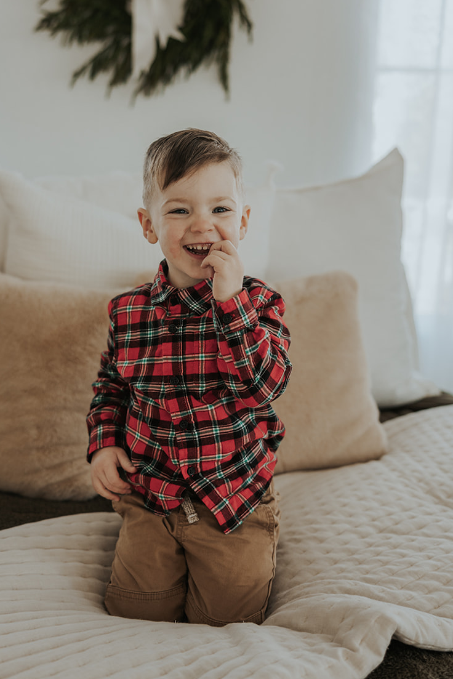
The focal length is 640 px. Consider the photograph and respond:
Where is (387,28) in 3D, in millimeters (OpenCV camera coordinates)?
(494, -960, 1983)

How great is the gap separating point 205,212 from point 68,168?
1.26 metres

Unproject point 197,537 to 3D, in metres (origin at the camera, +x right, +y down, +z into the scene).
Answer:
(-0.04, 0.26, 0.87)

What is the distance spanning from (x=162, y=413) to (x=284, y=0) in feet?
5.03

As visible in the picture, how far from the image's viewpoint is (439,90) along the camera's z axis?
2038 mm

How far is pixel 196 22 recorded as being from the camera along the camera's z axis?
1808 millimetres

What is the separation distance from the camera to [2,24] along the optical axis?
1.79 meters

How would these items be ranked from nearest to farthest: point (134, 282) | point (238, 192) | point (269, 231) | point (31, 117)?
point (238, 192) → point (134, 282) → point (269, 231) → point (31, 117)

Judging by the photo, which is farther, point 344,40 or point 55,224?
point 344,40

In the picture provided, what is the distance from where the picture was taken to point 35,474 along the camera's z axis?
1.06 meters

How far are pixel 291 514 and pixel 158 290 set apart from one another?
425 millimetres

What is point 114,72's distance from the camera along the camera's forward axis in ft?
6.03

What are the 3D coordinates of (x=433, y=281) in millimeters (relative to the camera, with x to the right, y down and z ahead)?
(683, -193, 2168)

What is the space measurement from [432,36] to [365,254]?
3.21ft

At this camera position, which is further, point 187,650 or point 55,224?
point 55,224

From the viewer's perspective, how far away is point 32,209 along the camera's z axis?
1232 mm

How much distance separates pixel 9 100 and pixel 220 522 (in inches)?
58.8

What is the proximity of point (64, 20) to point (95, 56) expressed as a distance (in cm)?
13

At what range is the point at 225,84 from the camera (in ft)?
6.23

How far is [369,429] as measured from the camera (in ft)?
4.02

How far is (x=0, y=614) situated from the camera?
0.74 meters

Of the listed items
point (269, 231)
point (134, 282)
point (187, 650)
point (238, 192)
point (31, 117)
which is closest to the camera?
point (187, 650)
